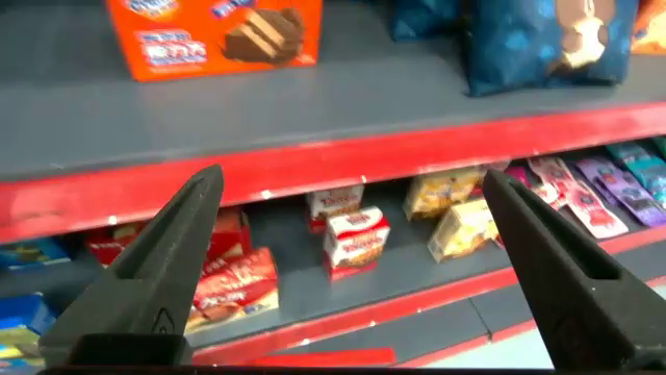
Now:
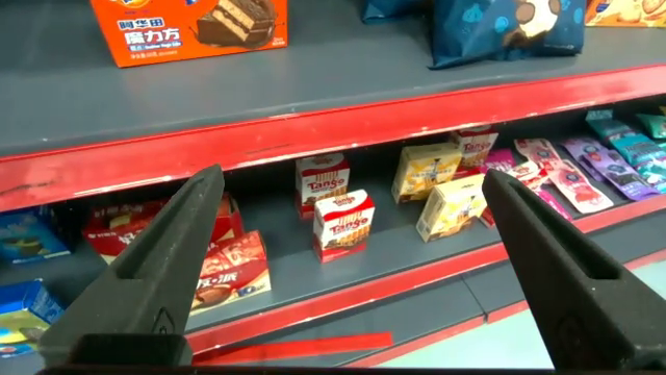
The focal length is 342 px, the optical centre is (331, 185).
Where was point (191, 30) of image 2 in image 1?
[218, 46]
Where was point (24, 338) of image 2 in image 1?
[19, 353]
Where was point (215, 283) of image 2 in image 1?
[223, 302]
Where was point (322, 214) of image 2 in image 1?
[335, 232]
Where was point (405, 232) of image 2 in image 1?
[416, 251]
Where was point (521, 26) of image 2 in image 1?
[568, 56]
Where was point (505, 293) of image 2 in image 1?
[511, 313]
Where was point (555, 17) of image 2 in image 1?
[602, 47]
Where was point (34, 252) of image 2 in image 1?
[34, 258]
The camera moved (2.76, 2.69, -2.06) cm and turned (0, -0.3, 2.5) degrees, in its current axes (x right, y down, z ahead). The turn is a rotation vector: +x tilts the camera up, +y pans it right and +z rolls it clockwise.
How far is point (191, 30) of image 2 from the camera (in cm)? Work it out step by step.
Same point in image 1: (218, 46)
Lens distortion: small
With the camera's turn undone = (218, 46) rotated by (0, 0.3, -2.5) degrees = (214, 51)
Disparity in x = 214 − 191 = 23 px
Pixels from centre = 214 − 331 = -117 px
Depth = (focal length × move right − pixels from centre × move ahead) ÷ disparity = (342 × 2.76 − (-117) × (-2.06)) ÷ 23 = (943.92 − 241.02) ÷ 23 = 702.9 ÷ 23 = 30.6 cm
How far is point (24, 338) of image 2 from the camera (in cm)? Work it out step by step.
Same point in image 1: (19, 353)
Lens distortion: small
With the camera's turn undone = (19, 353) rotated by (0, 0.3, -2.5) degrees = (30, 366)
Disparity in y = 366 − 338 = 28 px
Pixels from centre = 366 − 185 = 181 px
Depth = (focal length × move down − pixels from centre × move ahead) ÷ disparity = (342 × 2.69 − 181 × (-2.06)) ÷ 28 = (919.98 − (-372.86)) ÷ 28 = 1292.84 ÷ 28 = 46.2 cm
